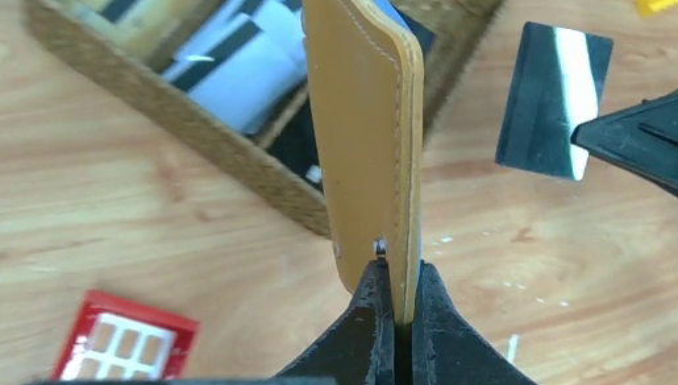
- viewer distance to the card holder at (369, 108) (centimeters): 11.8
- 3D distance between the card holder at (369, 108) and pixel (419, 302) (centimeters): 4.0
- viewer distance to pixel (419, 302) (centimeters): 10.9
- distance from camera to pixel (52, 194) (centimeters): 36.9
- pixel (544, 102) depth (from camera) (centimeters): 32.0
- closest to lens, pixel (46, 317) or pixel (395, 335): pixel (395, 335)
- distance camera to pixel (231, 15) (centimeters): 40.7
